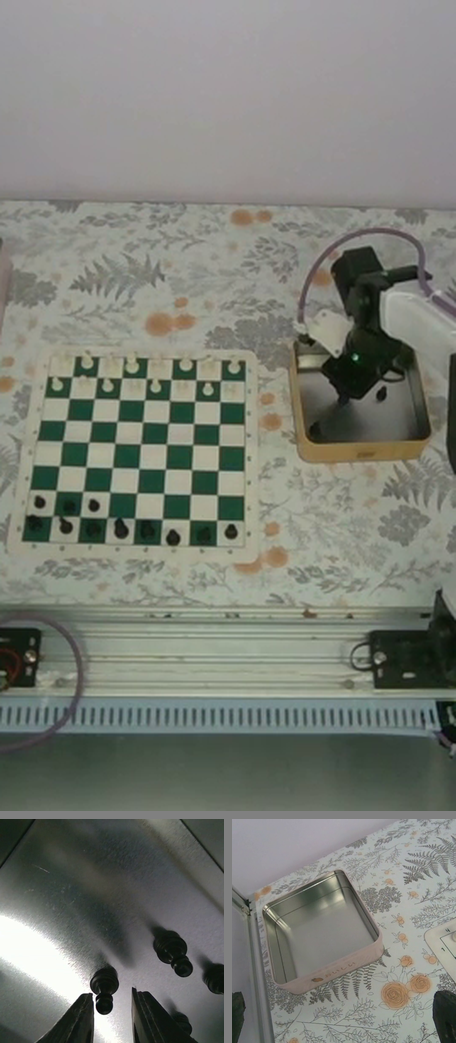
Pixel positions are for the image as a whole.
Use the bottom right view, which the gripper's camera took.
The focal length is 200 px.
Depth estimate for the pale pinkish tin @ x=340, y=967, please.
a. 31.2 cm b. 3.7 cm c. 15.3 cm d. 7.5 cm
a
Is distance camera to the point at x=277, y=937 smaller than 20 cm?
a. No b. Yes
a
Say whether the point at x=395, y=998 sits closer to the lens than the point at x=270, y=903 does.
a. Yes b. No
a
